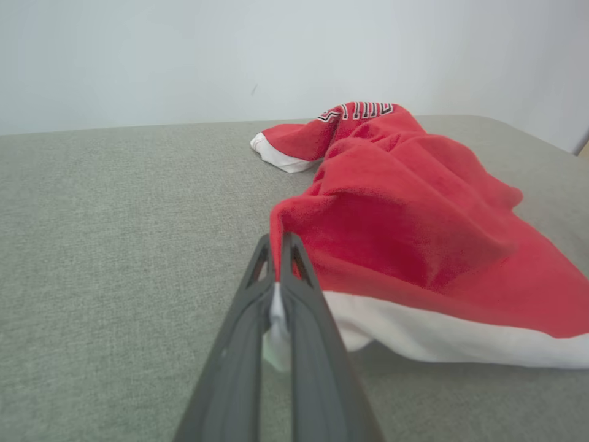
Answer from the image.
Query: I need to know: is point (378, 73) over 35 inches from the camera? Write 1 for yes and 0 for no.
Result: 0
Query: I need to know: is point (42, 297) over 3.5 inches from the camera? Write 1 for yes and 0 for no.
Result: 1
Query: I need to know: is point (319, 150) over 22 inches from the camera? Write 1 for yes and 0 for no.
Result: 0
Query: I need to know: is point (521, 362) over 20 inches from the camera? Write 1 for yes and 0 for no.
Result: 0
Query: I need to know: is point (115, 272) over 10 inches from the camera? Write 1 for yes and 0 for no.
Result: 0
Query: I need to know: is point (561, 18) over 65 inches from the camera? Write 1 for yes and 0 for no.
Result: 0
